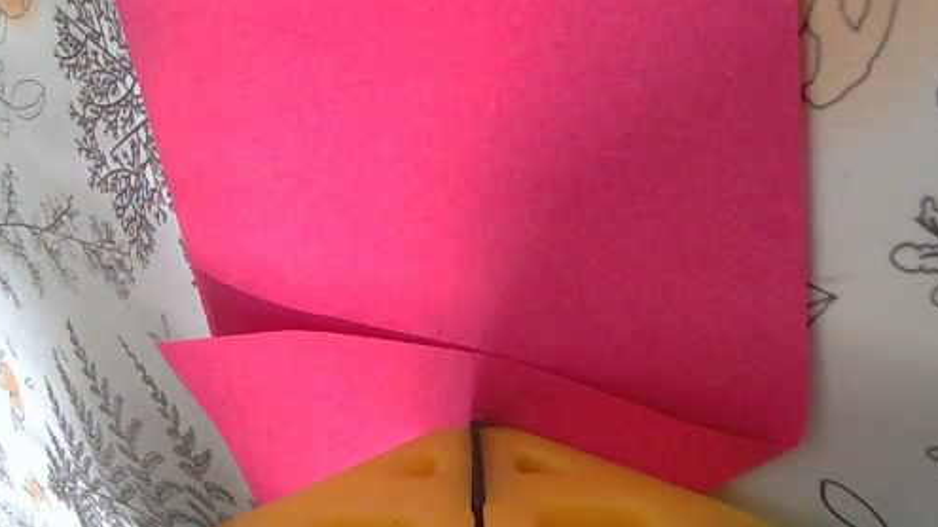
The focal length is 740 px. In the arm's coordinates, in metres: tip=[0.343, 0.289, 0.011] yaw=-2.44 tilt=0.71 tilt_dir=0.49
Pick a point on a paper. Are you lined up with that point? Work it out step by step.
Paper: at (448, 65)
Going straight down, the gripper lands at: (485, 454)
Gap right in the image ≈ -0.004 m
Gap up in the image ≈ 0.049 m
Image right, in the arm's axes = (cos(yaw), sin(yaw)) = (cos(-2.44), sin(-2.44)) = (-0.764, -0.645)
Image up, in the arm's axes = (-sin(yaw), cos(yaw)) = (0.645, -0.764)
Move = gap right × image right + gap up × image up = -0.004 × (-0.764, -0.645) + 0.049 × (0.645, -0.764) = (0.035, -0.035) m
Goal = tip + move = (0.343, 0.289) + (0.035, -0.035) = (0.378, 0.254) m
Distance to move = √(0.035² + (-0.035)²) = 0.049 m
Lined up (within 0.02 m)? 0.049 ≥ 0.02, so no
